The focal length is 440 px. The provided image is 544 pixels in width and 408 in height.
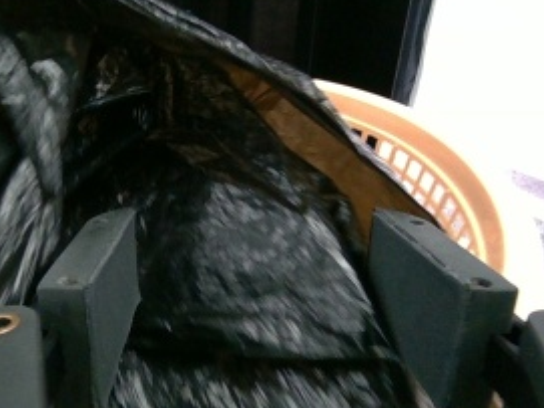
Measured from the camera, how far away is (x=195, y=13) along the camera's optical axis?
1.349 m

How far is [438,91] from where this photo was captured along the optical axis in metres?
1.924

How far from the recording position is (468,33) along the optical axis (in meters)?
1.753

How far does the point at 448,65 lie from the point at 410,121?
1794 millimetres

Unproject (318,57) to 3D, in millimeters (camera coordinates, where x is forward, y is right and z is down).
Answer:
(1635, 161, -533)

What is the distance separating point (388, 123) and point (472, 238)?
0.090 m

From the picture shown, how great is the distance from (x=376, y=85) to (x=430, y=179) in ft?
4.494

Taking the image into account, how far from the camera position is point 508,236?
0.175 m

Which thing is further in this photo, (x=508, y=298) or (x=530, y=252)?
(x=530, y=252)

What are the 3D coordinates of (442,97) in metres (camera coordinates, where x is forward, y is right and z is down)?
(1.924, 0.695, -0.440)

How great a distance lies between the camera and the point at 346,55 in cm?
157.0

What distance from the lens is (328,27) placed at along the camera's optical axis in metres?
1.581

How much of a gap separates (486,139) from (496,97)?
0.167m

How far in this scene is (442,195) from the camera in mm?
227

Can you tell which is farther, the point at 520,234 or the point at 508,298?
the point at 520,234

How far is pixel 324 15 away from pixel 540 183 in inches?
39.44

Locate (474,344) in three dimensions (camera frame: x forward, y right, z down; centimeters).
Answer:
(8.0, 3.5, 2.4)

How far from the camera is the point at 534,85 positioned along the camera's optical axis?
1657mm

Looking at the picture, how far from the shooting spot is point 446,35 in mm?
1816

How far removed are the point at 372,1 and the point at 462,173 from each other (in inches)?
54.22
